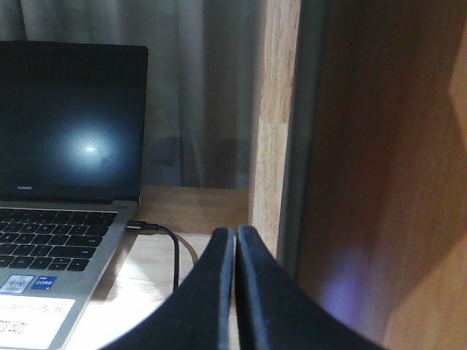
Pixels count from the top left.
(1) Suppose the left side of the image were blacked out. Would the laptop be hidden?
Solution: Yes.
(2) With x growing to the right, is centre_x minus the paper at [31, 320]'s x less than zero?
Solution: No.
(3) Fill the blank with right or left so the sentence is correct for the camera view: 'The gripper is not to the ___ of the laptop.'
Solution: Left.
